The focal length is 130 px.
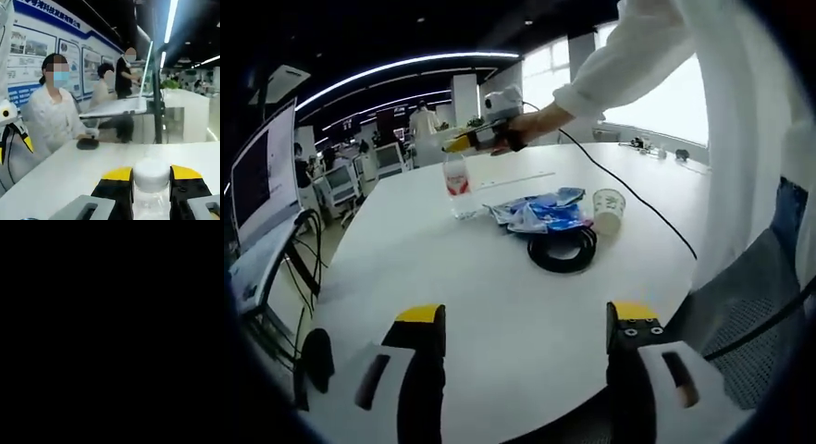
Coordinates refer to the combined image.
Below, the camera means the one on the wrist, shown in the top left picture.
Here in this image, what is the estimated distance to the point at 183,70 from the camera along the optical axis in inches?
162.12

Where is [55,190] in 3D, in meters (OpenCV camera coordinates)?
(-0.171, 0.213, 0.277)

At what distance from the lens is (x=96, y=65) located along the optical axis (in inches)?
134.76

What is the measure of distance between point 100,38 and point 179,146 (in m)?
3.869

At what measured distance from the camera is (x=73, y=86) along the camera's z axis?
252.0cm

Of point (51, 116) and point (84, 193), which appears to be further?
point (51, 116)

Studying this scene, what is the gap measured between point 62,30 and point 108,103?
7.186ft

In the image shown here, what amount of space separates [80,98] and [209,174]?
273.8 centimetres

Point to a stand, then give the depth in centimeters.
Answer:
[158, 101], 53.6 centimeters

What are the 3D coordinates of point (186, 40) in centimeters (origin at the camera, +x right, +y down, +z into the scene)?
(265.6, -268.9, 364.2)

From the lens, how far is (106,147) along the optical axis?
51.0cm

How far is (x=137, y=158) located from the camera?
15.81 inches

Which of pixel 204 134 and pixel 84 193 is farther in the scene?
pixel 204 134

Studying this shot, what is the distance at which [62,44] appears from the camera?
2089 millimetres

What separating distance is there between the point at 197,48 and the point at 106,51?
11.367 ft

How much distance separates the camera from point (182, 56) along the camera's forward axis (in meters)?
4.015

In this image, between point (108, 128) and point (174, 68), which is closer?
point (108, 128)

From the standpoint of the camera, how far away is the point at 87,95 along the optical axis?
9.966 ft
